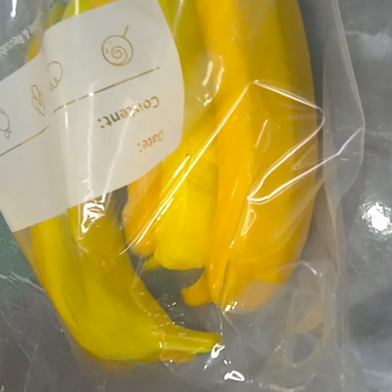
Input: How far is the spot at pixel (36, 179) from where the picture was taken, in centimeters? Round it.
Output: Around 21 cm.
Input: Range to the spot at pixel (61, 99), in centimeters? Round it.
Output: Around 18 cm.
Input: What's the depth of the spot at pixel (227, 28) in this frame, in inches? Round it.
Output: Around 6 in.
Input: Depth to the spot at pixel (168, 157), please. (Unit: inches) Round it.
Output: Around 7 in.
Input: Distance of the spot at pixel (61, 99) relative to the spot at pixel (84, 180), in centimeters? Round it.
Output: Around 3 cm.
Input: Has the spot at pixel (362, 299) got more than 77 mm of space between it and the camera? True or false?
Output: True.
